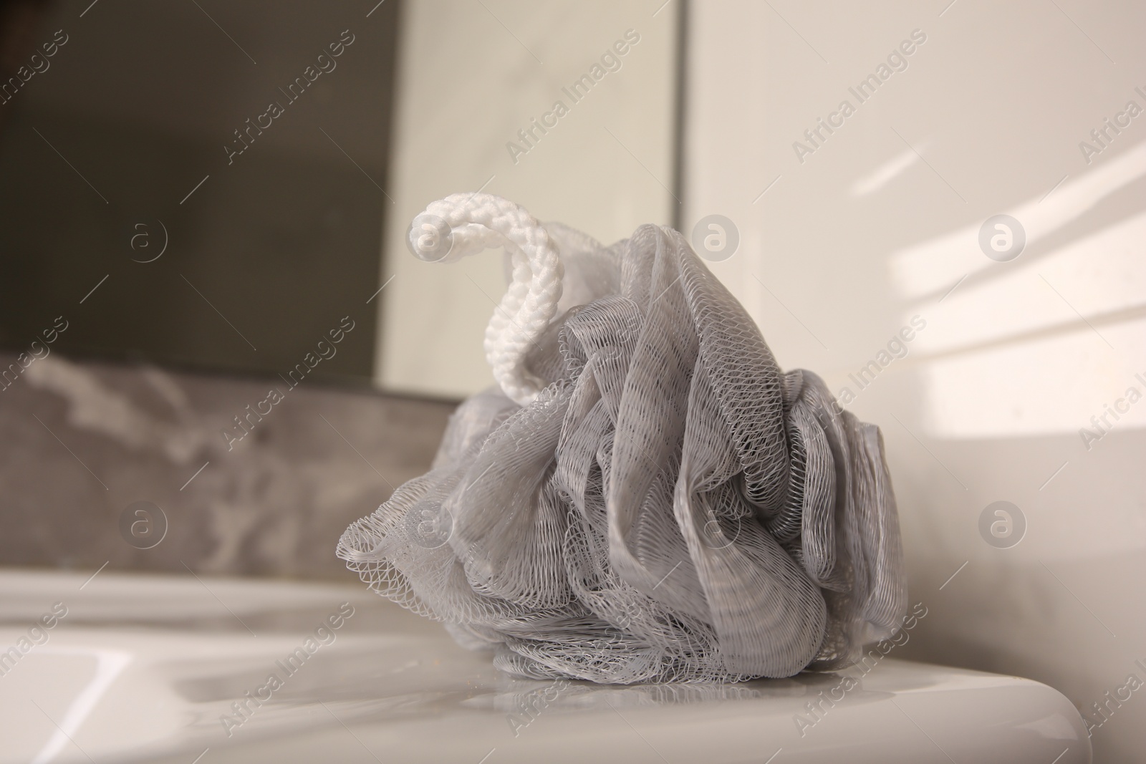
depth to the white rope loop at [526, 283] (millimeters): 221
